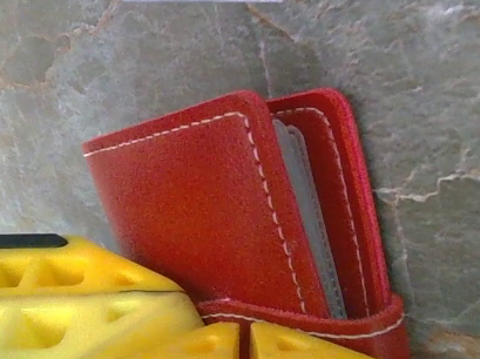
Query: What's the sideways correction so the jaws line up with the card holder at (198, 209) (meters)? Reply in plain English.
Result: The lateral move that lines the hand up with the card holder at (198, 209) is 0.011 meters left.
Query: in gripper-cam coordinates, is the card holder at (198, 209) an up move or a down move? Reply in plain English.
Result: To be aimed dead at the card holder at (198, 209), I should move in my camera view up.
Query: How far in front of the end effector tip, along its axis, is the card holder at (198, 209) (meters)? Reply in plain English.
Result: The forward distance from the fingertips along the approach axis to the card holder at (198, 209) is 0.012 meters.
